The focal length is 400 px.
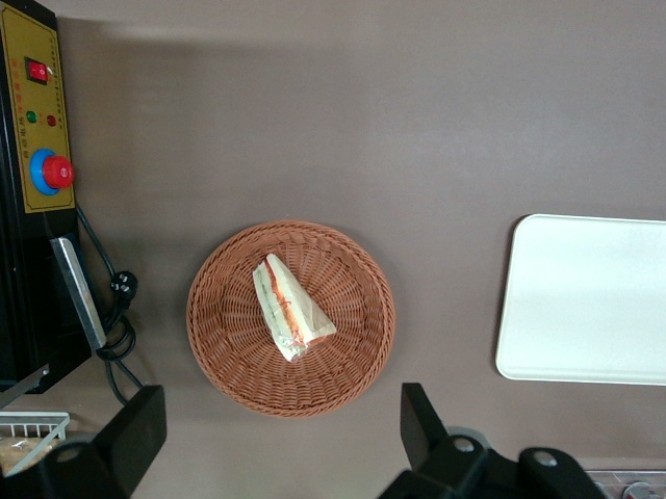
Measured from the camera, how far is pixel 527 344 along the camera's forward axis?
0.638 m

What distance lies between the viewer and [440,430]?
115 mm

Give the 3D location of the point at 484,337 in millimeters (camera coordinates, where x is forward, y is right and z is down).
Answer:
(638, 235, 131)

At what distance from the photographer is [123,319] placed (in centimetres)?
61.6

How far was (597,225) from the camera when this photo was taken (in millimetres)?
605

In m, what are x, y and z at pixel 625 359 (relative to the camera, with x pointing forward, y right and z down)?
(0.646, 0.467, 0.168)

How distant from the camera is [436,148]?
58.2cm

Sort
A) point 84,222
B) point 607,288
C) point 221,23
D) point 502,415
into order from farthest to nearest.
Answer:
1. point 502,415
2. point 607,288
3. point 84,222
4. point 221,23

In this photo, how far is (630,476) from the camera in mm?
688

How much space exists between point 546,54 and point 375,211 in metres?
0.324

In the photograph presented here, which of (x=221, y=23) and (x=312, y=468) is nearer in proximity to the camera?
(x=221, y=23)

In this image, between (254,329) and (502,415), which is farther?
(502,415)

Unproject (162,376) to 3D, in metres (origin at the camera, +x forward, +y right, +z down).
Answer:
(0.641, -0.276, 0.195)

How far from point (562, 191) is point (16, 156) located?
28.09 inches

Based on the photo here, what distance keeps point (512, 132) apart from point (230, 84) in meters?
0.407

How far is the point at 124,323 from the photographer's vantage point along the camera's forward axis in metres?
0.617

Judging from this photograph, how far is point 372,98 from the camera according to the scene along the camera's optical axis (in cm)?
56.8

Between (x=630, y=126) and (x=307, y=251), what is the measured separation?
0.502 meters

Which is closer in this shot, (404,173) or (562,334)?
(404,173)

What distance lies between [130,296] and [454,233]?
1.619 ft

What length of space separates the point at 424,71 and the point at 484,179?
177 mm

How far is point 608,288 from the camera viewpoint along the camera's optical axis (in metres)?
0.624

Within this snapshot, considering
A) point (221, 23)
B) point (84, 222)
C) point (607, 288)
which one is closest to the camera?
point (221, 23)
